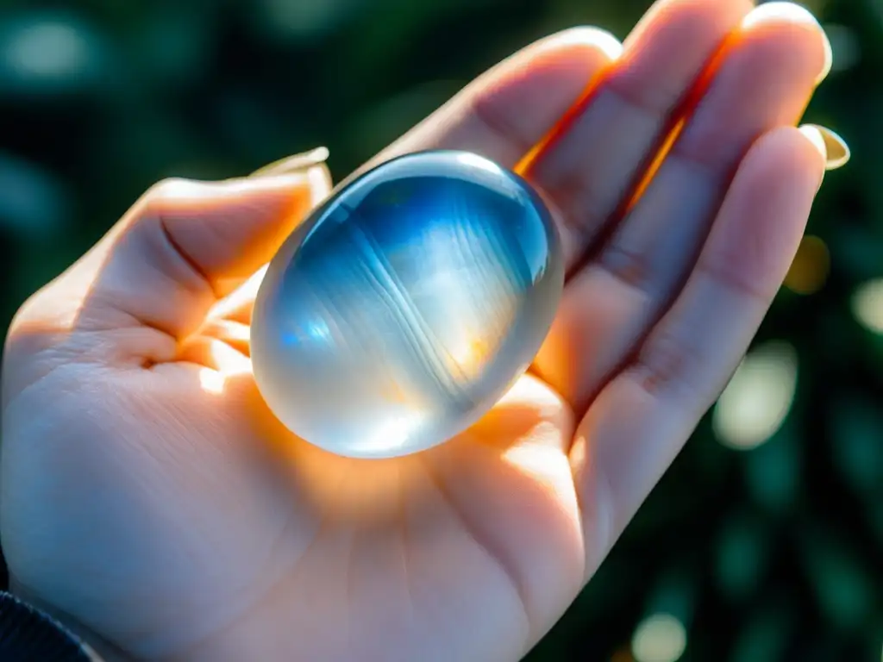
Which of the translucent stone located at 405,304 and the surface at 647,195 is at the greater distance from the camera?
surface at 647,195
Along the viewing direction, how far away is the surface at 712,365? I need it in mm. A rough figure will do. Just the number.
266
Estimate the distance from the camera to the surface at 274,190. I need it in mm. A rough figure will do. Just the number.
267
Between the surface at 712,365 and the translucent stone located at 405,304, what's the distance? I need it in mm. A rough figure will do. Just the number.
61
